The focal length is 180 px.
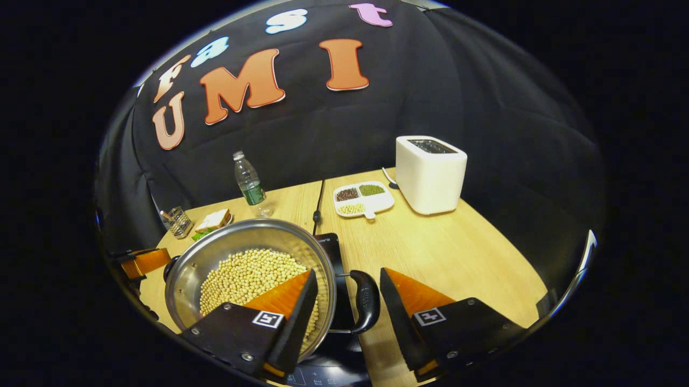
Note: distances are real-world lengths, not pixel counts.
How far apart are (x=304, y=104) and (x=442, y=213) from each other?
1.965ft

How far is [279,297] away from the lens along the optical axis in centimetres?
9.4

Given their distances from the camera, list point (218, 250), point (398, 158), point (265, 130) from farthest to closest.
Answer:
point (265, 130) → point (398, 158) → point (218, 250)

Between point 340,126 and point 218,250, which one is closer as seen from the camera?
point 218,250

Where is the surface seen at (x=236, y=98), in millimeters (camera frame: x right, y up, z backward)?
(-409, 426, -438)

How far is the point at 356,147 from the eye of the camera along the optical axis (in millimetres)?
654

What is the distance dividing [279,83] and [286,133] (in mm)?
238

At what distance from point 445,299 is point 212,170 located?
87.5 centimetres

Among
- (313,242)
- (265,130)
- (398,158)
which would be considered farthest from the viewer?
(265,130)

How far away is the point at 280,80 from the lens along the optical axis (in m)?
0.449

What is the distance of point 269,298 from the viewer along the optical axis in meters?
0.091

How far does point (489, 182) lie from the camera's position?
58.5 centimetres

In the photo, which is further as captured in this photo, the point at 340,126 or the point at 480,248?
the point at 340,126

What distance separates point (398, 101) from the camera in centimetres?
55.4

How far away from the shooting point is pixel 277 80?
44.7 centimetres

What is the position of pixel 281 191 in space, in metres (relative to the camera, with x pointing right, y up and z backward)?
(-0.239, 0.025, -0.619)

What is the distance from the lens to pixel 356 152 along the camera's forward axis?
0.665 metres

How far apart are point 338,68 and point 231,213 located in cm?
73.0

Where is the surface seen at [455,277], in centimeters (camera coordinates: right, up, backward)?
(18.6, -15.3, -21.3)

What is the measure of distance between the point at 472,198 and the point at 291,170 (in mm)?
886

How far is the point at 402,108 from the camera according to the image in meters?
0.570

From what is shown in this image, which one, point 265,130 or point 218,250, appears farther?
point 265,130

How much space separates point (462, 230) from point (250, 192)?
0.538 m
